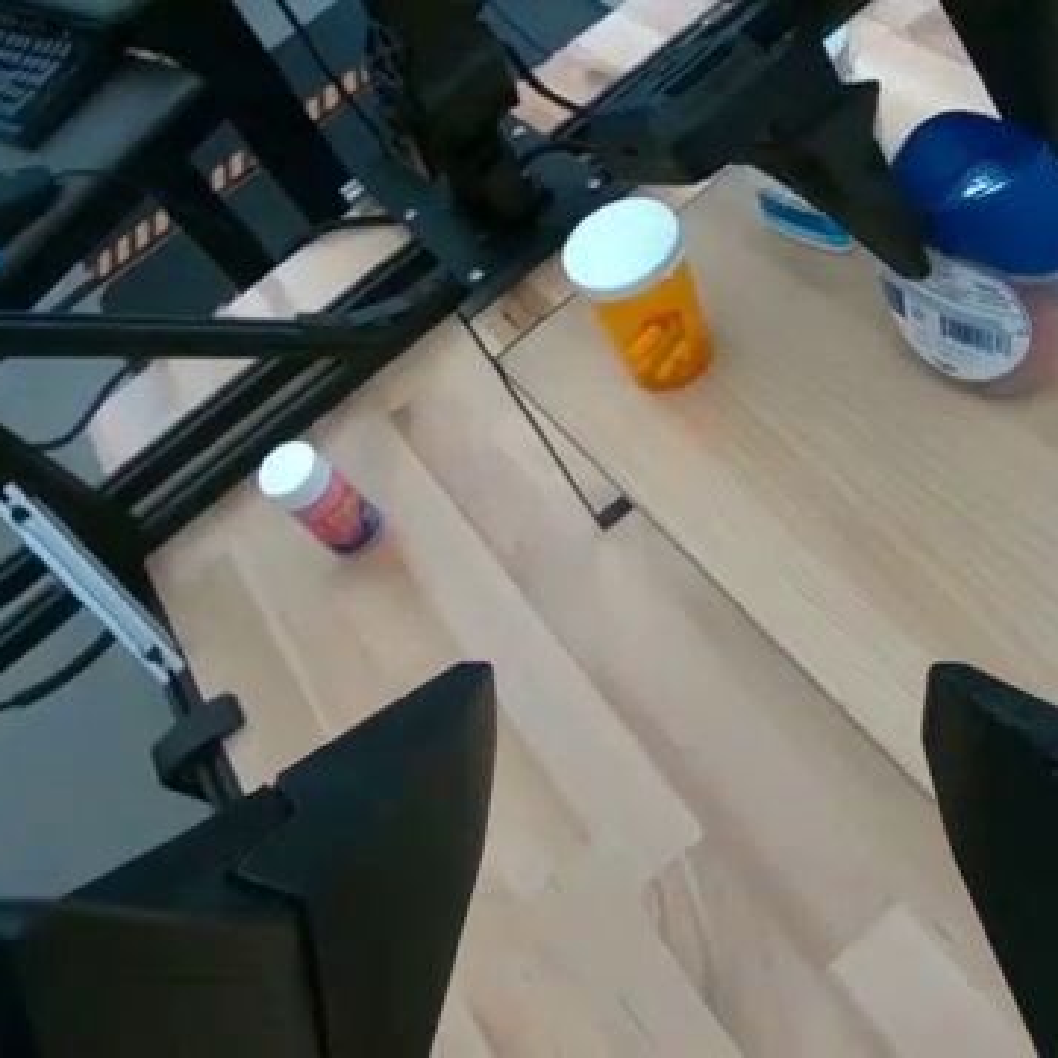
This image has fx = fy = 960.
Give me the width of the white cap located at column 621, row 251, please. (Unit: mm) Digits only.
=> 45
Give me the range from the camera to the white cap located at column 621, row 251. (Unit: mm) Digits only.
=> 347
